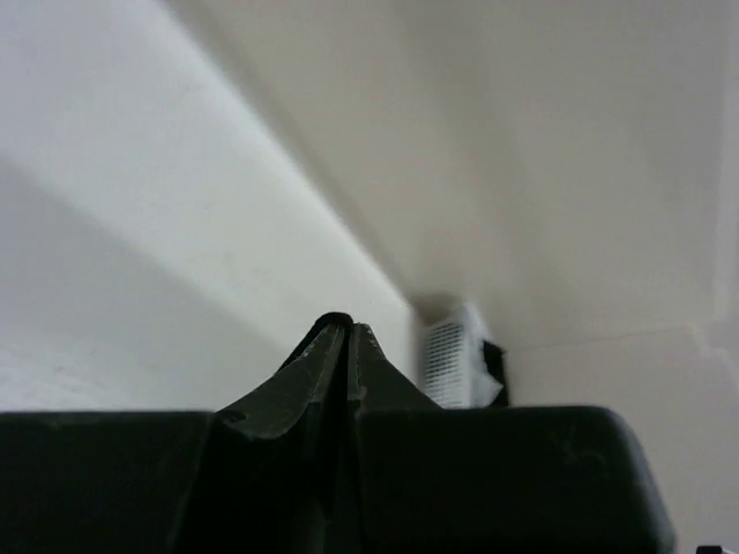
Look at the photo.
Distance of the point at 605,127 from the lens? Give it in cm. Around 56.8 cm.
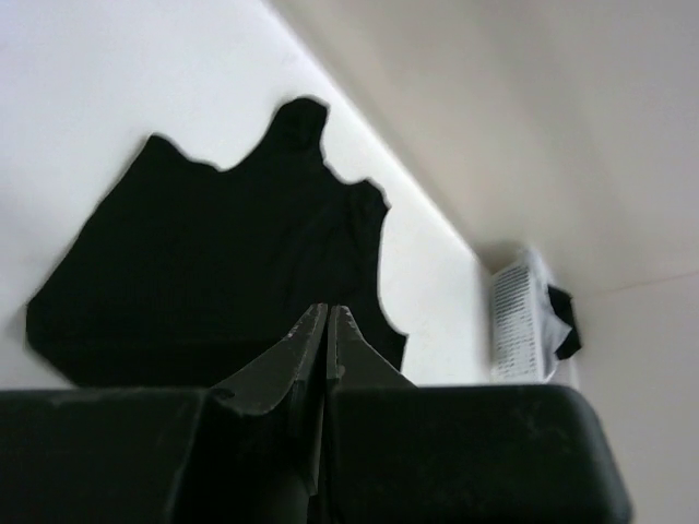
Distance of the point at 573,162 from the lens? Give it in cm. Around 73.4 cm.
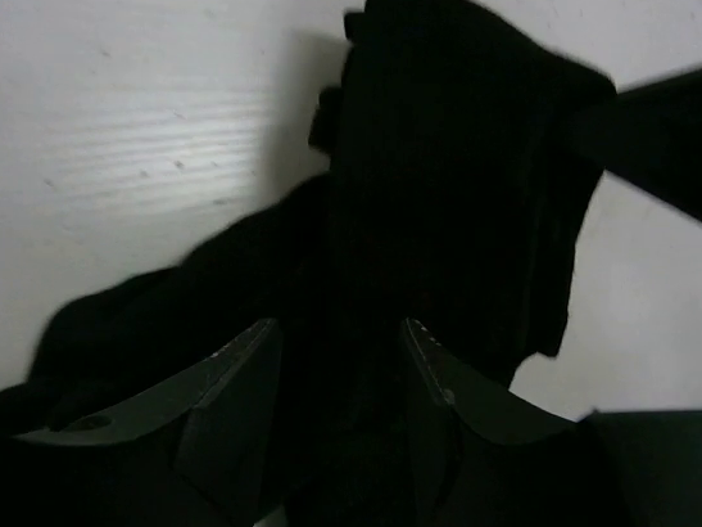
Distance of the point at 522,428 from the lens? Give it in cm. Around 6.8 cm.
